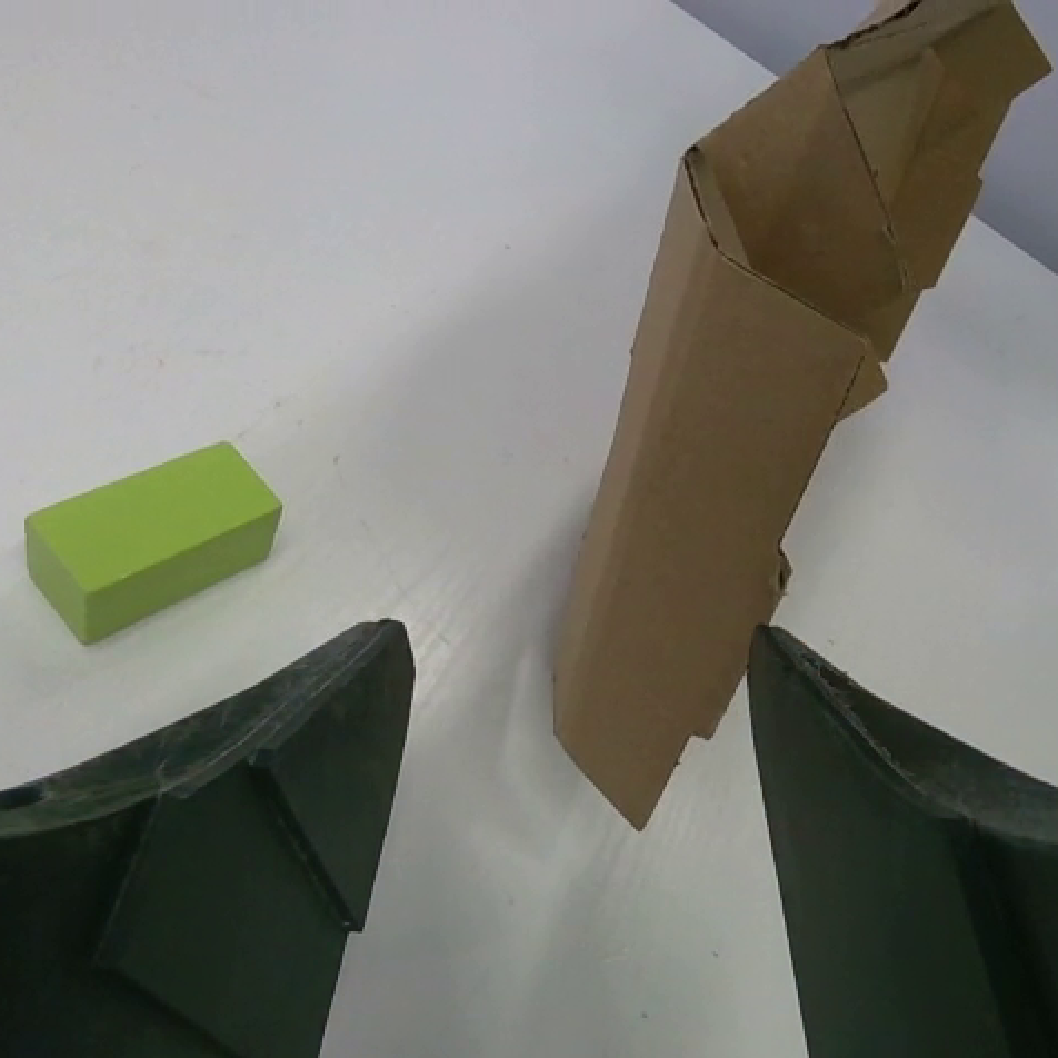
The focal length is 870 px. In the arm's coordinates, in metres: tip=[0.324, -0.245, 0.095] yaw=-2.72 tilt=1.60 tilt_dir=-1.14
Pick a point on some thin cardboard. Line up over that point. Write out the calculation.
Thin cardboard: at (819, 210)
Where the gripper would land: (433, 828)
Error right in the image: about 0.016 m
Error up in the image: about 0.053 m
Image right, in the arm's axes = (cos(yaw), sin(yaw)) = (cos(-2.72), sin(-2.72)) = (-0.912, -0.409)
Image up, in the arm's axes = (-sin(yaw), cos(yaw)) = (0.409, -0.912)
Move = error right * image right + error up * image up = 0.016 * (-0.912, -0.409) + 0.053 * (0.409, -0.912) = (0.007, -0.055) m
New position = tip + move = (0.324, -0.245) + (0.007, -0.055) = (0.331, -0.300) m
Length of the move = sqrt(0.007^2 + (-0.055)^2) = 0.055 m
Lined up to begin with (within 0.02 m)? 0.055 >= 0.02, so no
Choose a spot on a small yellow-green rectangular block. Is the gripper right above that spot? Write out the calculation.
Small yellow-green rectangular block: at (132, 545)
Where the gripper would land: (433, 828)
Error right in the image: about -0.084 m
Error up in the image: about 0.041 m
Image right, in the arm's axes = (cos(yaw), sin(yaw)) = (cos(-2.72), sin(-2.72)) = (-0.912, -0.409)
Image up, in the arm's axes = (-sin(yaw), cos(yaw)) = (0.409, -0.912)
Move = error right * image right + error up * image up = -0.084 * (-0.912, -0.409) + 0.041 * (0.409, -0.912) = (0.093, -0.003) m
New position = tip + move = (0.324, -0.245) + (0.093, -0.003) = (0.417, -0.248) m
Length of the move = sqrt(0.093^2 + (-0.003)^2) = 0.093 m
Lined up (within 0.02 m)? 0.093 >= 0.02, so no
